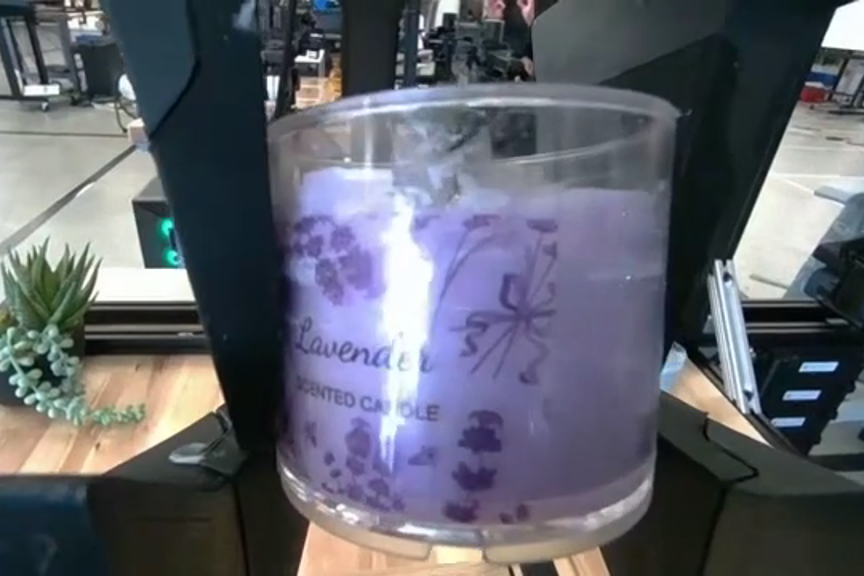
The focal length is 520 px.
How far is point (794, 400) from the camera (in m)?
0.621
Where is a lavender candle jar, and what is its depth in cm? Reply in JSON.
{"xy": [472, 304], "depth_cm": 4.8}
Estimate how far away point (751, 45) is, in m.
0.066
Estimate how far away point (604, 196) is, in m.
0.049
